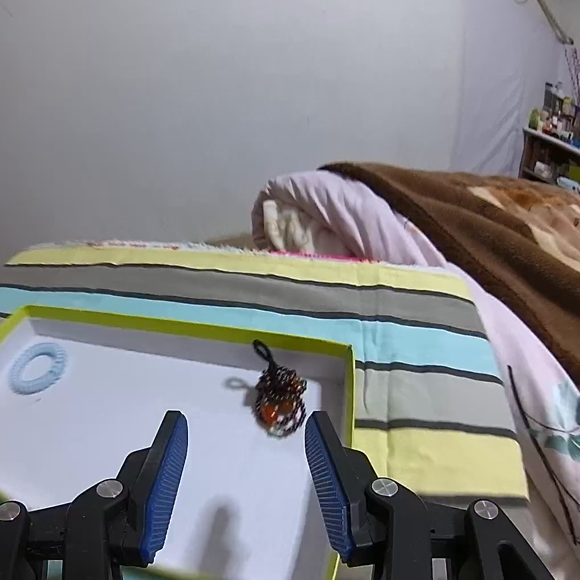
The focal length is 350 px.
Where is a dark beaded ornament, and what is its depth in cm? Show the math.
Location: (279, 409)
Edge pixels: (255, 388), (305, 388)
Apparent span = 305 − 255 = 50 px
Real span ≈ 3.1 cm
Depth = focal length × real span ÷ apparent span = 350 × 3.1 ÷ 50 = 21.7 cm
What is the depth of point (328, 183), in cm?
55.0
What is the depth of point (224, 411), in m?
0.218
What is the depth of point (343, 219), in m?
0.497
